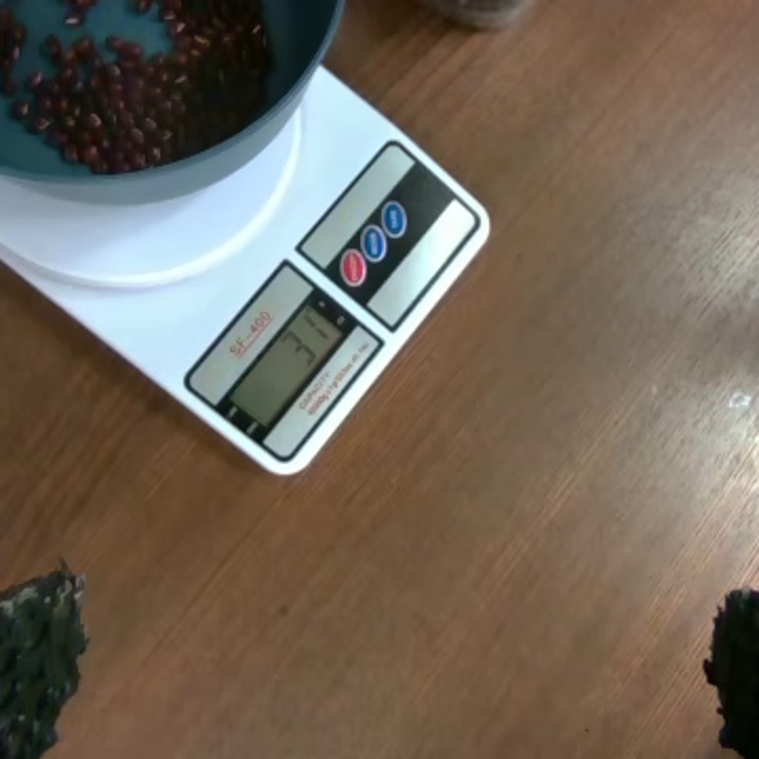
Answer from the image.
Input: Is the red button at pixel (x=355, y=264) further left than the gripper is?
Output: Yes
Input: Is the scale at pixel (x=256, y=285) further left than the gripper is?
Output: Yes
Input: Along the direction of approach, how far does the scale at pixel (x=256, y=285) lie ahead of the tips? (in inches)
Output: 8.1 inches
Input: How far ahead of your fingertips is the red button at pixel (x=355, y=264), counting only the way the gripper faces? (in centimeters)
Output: 22.0 centimeters
